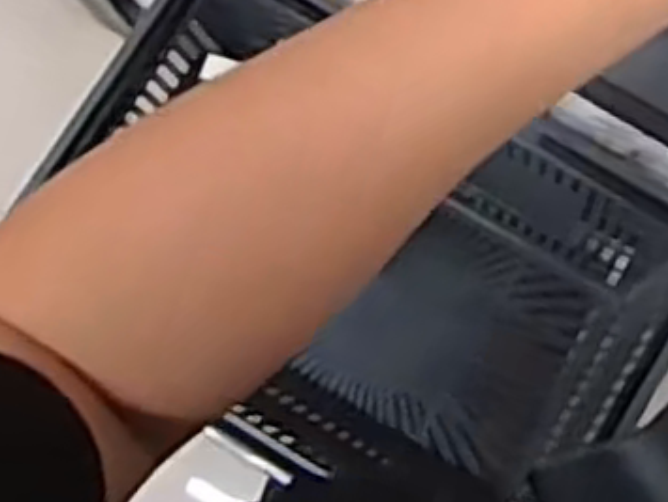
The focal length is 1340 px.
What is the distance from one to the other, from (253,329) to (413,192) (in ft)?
0.234

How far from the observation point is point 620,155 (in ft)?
3.346

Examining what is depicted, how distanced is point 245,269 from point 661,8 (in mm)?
161

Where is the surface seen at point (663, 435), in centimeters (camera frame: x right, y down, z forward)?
(8.5, 4.8, 34.4)

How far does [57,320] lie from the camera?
0.454 meters

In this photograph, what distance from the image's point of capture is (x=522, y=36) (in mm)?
417

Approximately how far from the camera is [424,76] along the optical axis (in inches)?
16.89

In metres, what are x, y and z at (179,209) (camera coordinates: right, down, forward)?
(-0.050, -0.014, 0.449)

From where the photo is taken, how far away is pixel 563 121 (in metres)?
1.026

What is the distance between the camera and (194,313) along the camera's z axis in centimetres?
45.6

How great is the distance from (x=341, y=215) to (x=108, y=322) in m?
0.084

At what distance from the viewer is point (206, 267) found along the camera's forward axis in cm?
45.3

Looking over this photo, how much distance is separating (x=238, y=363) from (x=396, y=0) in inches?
5.28

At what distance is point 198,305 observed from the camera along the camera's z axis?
1.493 feet

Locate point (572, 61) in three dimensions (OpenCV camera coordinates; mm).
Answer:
(75, -60, 416)

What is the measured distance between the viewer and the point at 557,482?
35.2 centimetres

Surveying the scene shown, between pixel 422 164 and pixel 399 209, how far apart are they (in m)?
0.018

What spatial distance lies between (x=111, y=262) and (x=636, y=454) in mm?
190
